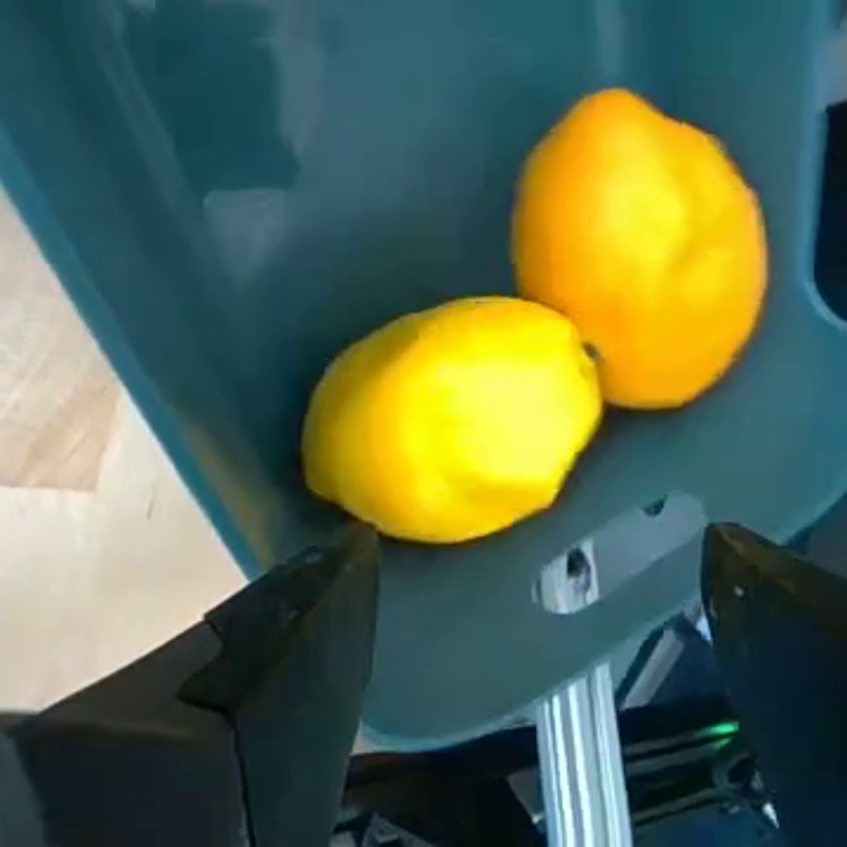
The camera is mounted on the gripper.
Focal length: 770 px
To get to the yellow fruit at [457, 398], must the blue bin at [257, 151] move right or left in the picture?

right

To put the blue bin at [257, 151] at the yellow fruit at [457, 398], which way in the frame must it move? Answer with up or down.

down

Hey, if I nudge the gripper 20cm forward, are the fingertips going to end up past the blue bin at [257, 151]? (Y/N)

Y

